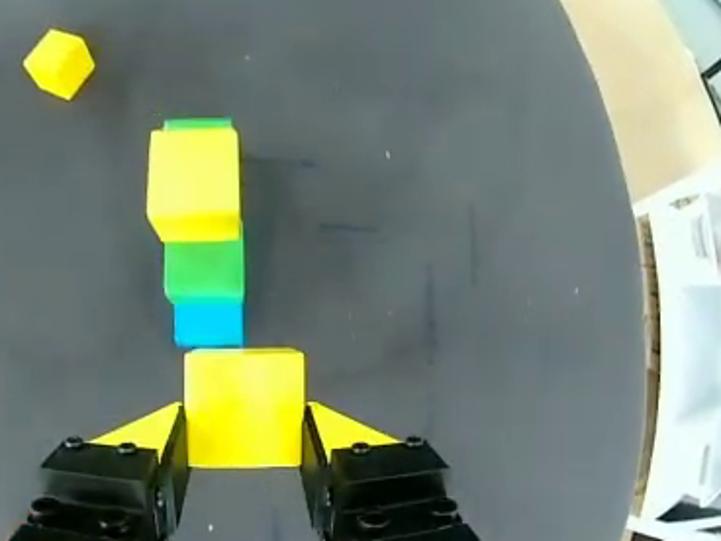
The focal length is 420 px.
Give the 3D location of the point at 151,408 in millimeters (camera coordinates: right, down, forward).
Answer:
(-101, 71, 180)

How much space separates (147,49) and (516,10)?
0.326 meters

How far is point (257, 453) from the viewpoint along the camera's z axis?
9.3 centimetres

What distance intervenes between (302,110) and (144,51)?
0.115 m

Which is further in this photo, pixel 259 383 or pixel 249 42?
pixel 249 42

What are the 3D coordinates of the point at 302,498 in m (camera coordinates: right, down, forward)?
(-0.024, 0.119, 0.192)

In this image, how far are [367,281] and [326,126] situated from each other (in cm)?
9.5

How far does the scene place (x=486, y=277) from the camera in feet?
0.805

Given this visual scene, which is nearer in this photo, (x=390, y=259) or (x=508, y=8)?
(x=390, y=259)

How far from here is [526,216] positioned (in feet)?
0.864

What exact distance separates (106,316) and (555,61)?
40.2cm

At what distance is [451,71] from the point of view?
27.4cm

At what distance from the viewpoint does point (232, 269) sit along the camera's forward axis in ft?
0.490

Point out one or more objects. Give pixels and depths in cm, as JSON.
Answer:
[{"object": "plain yellow cube", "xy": [243, 396], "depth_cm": 9.5}]

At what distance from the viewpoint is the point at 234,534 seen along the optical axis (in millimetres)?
178

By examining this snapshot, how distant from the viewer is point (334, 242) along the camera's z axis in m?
0.223

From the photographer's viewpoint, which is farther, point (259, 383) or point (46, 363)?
point (46, 363)

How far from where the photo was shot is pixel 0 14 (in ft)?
0.620
